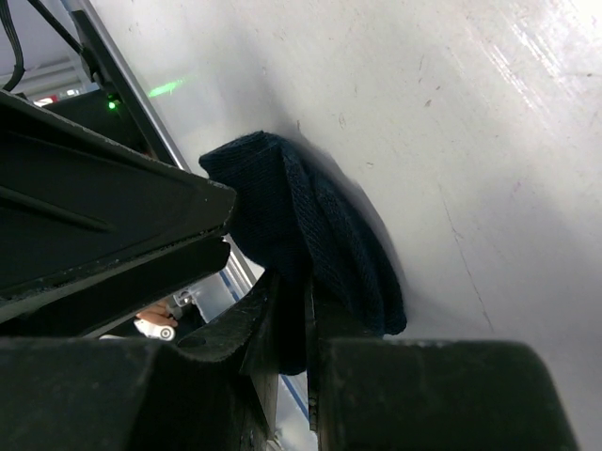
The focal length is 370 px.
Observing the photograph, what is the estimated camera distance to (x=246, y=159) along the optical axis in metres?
0.128

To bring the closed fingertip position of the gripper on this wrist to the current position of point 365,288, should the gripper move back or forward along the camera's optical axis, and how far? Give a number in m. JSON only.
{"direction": "back", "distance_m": 0.033}

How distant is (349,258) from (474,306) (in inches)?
1.51

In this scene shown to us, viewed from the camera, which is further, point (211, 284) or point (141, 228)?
point (211, 284)

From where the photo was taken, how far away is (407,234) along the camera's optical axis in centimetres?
10.5

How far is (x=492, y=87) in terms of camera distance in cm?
6.6

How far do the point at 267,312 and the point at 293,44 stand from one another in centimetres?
7.7

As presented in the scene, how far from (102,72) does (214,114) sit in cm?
21.5

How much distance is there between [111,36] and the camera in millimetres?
298

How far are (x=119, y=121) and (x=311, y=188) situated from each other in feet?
0.871

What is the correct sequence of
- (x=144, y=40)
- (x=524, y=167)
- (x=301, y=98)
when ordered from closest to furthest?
(x=524, y=167), (x=301, y=98), (x=144, y=40)

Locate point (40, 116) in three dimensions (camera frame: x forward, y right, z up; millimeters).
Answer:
(95, -70, 28)

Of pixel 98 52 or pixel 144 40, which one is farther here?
pixel 98 52

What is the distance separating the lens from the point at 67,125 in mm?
98

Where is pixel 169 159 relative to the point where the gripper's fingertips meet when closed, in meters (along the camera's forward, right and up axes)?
(0.160, -0.111, 0.073)

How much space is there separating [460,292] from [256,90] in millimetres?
100

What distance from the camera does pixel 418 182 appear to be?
0.302 ft

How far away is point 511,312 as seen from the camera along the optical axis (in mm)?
87

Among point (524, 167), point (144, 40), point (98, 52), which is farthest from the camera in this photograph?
point (98, 52)

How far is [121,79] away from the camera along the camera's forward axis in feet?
1.036

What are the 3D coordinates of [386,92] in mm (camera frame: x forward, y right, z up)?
(87, 18, 31)

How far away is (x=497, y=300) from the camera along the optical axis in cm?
8.9

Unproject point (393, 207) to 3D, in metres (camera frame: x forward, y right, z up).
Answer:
(0.104, 0.024, 0.005)

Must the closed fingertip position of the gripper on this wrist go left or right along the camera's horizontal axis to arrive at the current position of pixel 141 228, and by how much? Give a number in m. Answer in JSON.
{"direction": "left", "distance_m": 0.040}

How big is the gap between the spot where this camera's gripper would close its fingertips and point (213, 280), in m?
0.316

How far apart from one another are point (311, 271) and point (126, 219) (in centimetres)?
5.9

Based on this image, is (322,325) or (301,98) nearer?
(322,325)
